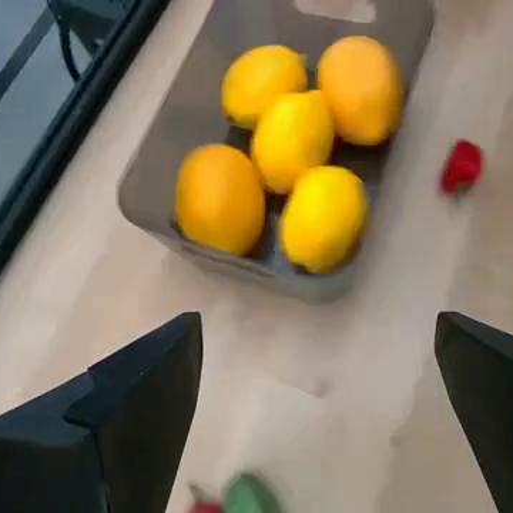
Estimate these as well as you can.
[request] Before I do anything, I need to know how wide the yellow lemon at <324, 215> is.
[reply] 5 centimetres.
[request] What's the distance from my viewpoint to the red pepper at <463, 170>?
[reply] 30 centimetres.
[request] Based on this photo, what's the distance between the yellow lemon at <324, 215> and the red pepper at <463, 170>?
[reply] 10 centimetres.
